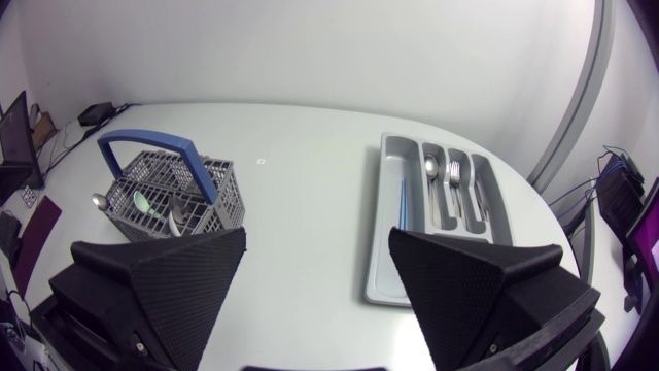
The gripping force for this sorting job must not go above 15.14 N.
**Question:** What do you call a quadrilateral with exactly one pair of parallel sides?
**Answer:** A trapezium (or trapezoid)

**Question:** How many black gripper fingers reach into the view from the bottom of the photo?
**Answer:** Two black gripper fingers reach into the view.

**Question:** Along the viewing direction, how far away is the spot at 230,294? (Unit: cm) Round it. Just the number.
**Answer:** 30

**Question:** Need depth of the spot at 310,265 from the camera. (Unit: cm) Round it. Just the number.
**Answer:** 34

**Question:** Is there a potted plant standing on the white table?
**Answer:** No, there is no potted plant on the table.

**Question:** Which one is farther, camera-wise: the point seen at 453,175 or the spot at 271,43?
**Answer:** spot at 271,43

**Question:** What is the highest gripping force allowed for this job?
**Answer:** The highest gripping force allowed is 15.14 N.

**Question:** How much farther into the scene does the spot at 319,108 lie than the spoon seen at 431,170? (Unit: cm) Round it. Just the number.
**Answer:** 21

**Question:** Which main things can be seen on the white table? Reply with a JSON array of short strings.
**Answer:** ["grey basket", "divided tray", "spoons", "fork", "thin blue object"]

